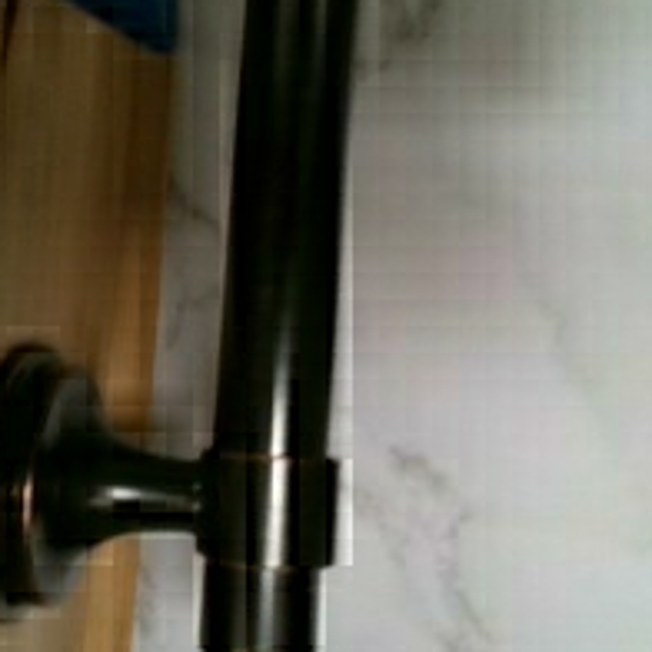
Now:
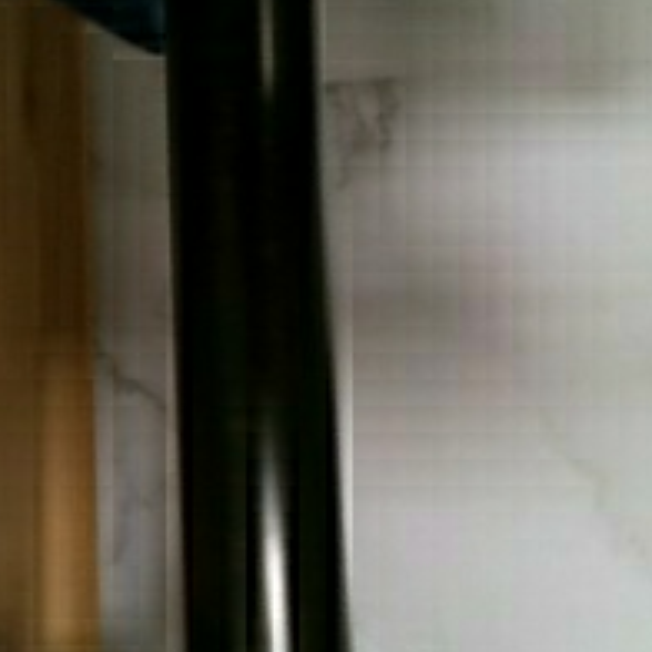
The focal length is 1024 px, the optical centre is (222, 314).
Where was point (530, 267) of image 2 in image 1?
[528, 148]
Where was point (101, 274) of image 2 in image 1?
[179, 120]
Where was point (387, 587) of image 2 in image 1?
[380, 389]
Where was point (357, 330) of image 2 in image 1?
[381, 186]
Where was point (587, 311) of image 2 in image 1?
[569, 187]
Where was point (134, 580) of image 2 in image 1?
[183, 365]
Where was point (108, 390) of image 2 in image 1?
[175, 220]
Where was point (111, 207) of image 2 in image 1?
[192, 66]
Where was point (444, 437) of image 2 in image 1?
[440, 278]
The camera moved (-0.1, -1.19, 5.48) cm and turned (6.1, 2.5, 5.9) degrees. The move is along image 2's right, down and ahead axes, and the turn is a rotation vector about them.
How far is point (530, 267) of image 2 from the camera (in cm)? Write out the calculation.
In image 1: (528, 148)
Lens distortion: small
Without the rotation = (528, 148) rotated by (-6.1, -2.5, -5.9) degrees = (464, 232)
Shift in x = 464 - 530 = -66 px
Pixels from centre = 464 - 222 = 242 px
Depth = (focal length * move right - pixels from centre * move ahead) / shift = (1024 * (-0.1) - 242 * 5.48) / (-66) = (-102.4 - 1326.16) / (-66) = -1428.56 / (-66) = 21.6 cm
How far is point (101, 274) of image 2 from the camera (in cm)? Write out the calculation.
In image 1: (179, 120)
Lens distortion: small
Without the rotation = (179, 120) rotated by (-6.1, -2.5, -5.9) degrees = (121, 238)
Shift in y = 238 - 274 = -36 px
Pixels from centre = 238 - 314 = -76 px
Depth = (focal length * move down - pixels from centre * move ahead) / shift = (1024 * (-1.19) - (-76) * 5.48) / (-36) = (-1218.56 - (-416.48)) / (-36) = -802.08 / (-36) = 22.3 cm
